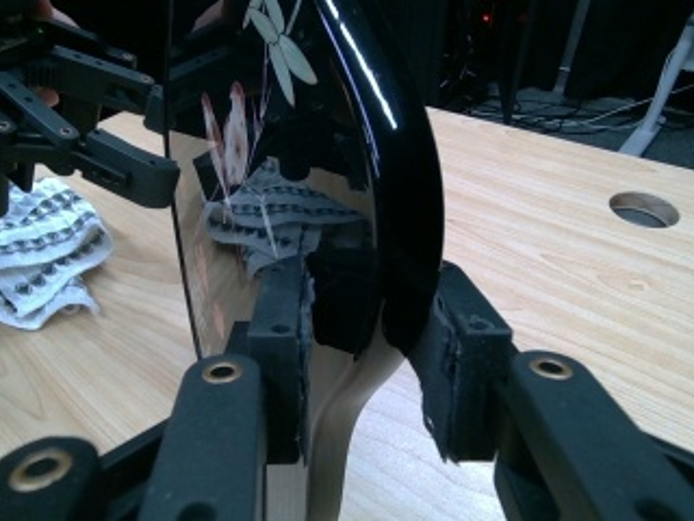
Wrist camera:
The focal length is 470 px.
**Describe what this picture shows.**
A black robotic gripper holds a glossy black object decorated with a plant-like or dragonfly-like design above a light wood-grain table, with a patterned cloth and another gripper to the left.

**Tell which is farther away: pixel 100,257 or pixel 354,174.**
Pixel 100,257.

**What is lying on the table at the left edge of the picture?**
It is a crumpled white cloth with dark patterned stripes.

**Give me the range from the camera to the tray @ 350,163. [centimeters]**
8.5 cm.

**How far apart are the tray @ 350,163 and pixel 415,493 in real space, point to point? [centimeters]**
19.2 cm.

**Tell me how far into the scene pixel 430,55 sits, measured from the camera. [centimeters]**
154.2 cm.

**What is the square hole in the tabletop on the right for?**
The hole is round, not square; its purpose isn't shown.

